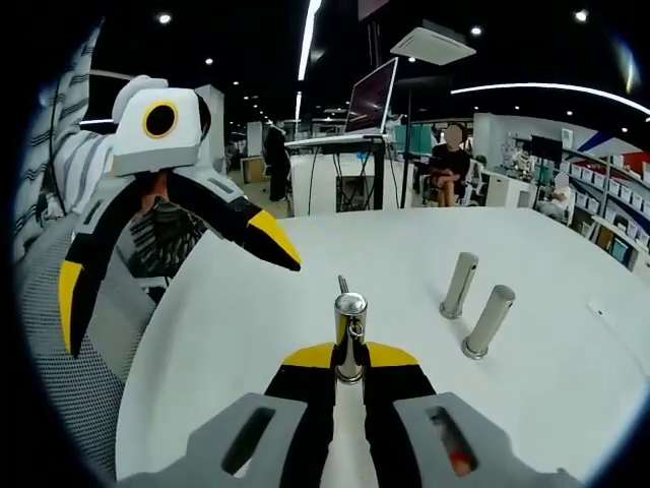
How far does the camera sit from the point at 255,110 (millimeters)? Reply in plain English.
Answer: Estimated at 4300 millimetres.
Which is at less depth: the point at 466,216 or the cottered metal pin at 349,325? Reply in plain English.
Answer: Closer: the cottered metal pin at 349,325
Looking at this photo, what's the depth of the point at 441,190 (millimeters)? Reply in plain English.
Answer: 1887 millimetres from the camera.
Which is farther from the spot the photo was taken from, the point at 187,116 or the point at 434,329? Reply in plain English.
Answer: The point at 434,329 is farther.
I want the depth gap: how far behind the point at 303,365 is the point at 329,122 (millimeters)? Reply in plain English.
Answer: I'd say 4604 millimetres.
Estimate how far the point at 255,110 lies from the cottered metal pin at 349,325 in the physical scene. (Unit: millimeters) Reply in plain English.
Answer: About 5870 millimetres apart.
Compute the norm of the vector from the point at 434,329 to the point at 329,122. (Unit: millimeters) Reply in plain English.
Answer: Estimated: 5546 millimetres.
